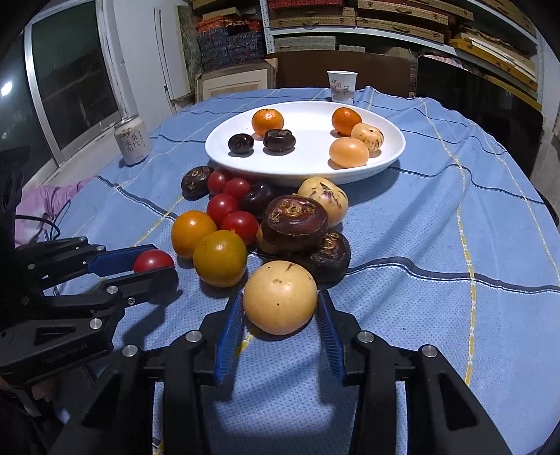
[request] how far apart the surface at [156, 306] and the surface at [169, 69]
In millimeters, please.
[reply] About 1721mm.
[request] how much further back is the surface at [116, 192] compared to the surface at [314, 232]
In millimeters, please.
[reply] Estimated 150mm.
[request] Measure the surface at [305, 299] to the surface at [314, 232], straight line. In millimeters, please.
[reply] Looks like 41mm.
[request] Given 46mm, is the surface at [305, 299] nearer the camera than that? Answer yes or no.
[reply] No.
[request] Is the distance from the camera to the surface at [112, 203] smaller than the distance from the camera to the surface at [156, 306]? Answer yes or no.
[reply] No.
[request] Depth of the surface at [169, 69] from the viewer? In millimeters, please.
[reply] Its depth is about 1145mm.
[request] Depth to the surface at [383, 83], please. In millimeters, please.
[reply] Its depth is about 1003mm.
